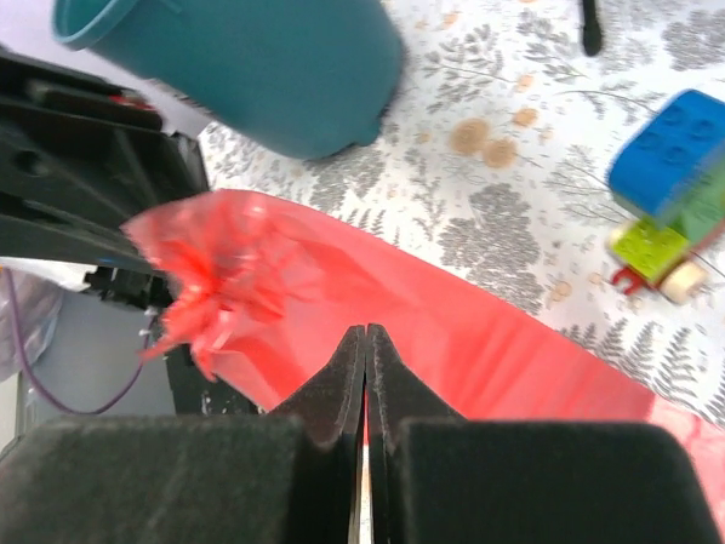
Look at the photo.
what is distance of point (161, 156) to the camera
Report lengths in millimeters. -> around 209 mm
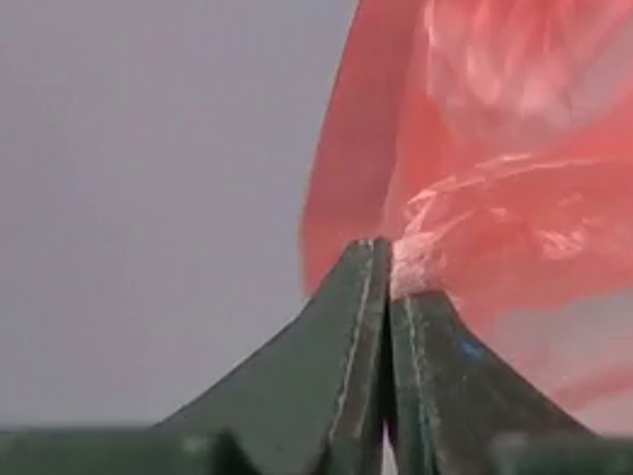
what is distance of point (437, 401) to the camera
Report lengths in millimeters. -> around 86 mm
